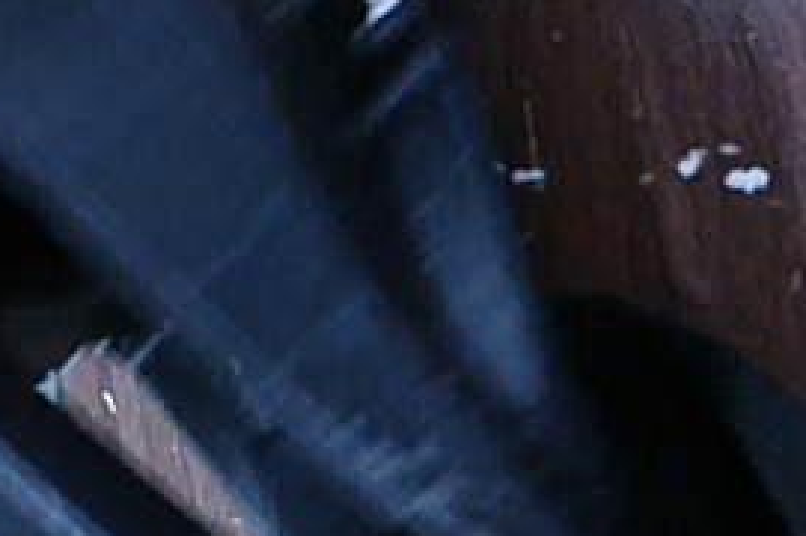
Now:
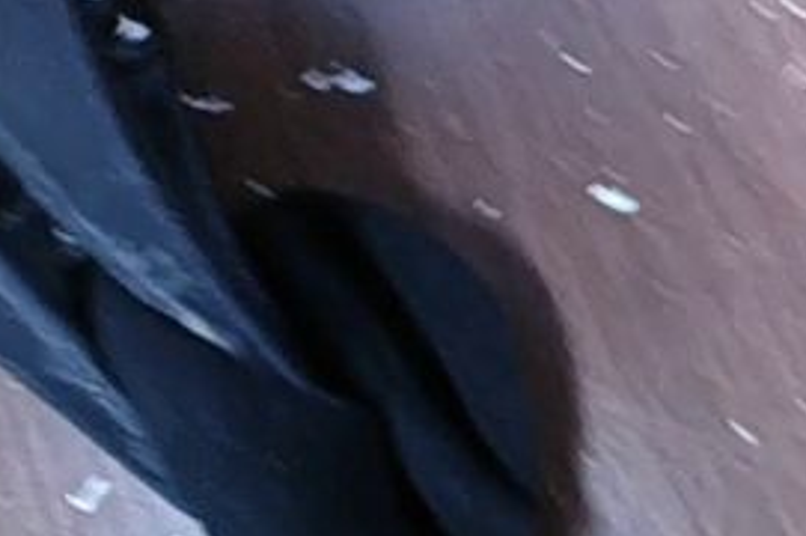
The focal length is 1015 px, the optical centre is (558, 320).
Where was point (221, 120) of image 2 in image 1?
[532, 199]
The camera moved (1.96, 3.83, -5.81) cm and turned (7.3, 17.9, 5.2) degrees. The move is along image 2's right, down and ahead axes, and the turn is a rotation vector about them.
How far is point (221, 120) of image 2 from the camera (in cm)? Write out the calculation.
Same point in image 1: (532, 199)
Lens distortion: too large to triangulate
Depth ≈ 17.2 cm
